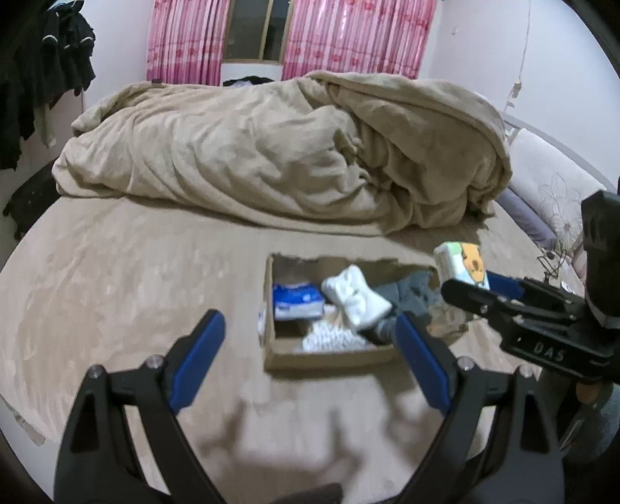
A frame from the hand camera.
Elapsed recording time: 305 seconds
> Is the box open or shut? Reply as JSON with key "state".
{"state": "open"}
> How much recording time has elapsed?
305 seconds
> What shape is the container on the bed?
It is rectangular.
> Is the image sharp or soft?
Somewhat soft and blurry
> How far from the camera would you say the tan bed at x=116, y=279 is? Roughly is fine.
approximately 27 cm
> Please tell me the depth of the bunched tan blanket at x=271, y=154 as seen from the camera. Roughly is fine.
approximately 38 cm
